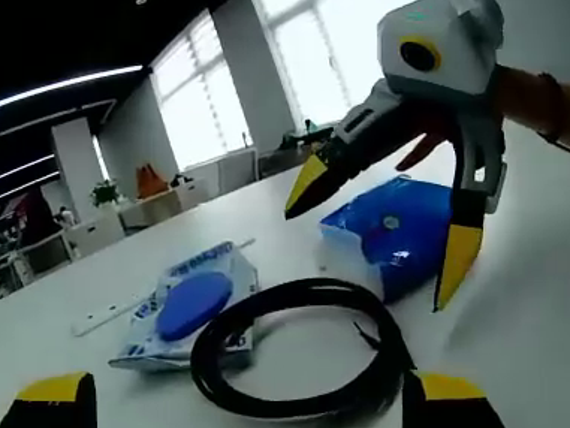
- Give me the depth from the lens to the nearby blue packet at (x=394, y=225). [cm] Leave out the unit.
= 24.8
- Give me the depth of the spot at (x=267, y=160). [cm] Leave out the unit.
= 276.2
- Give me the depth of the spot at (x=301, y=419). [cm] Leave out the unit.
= 13.8
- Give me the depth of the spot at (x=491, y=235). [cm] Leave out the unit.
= 26.4
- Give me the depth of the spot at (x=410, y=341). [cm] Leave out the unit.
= 17.3
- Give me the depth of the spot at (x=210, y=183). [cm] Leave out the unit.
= 319.6
